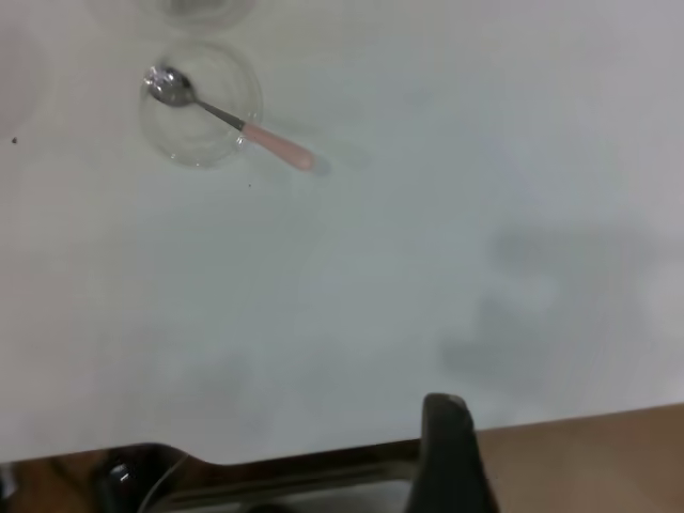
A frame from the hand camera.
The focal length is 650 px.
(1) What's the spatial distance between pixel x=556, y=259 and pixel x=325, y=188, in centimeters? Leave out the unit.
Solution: 16.7
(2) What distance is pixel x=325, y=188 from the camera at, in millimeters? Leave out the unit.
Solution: 466
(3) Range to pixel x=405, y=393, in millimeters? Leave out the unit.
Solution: 460
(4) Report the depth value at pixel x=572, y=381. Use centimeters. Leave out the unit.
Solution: 44.5
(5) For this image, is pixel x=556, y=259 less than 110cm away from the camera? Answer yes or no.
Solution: yes
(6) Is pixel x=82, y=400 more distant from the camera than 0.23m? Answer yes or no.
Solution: yes
